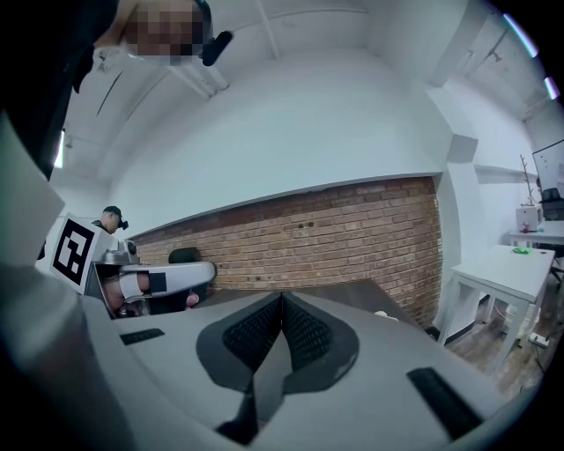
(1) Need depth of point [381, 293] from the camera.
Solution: 56.3 cm.
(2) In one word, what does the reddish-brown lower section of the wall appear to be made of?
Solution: Brick
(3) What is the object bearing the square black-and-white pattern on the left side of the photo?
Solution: A fiducial marker
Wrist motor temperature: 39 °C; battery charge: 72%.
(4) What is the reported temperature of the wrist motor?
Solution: 39 °C
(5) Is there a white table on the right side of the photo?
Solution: Yes, a white table stands on the right side.
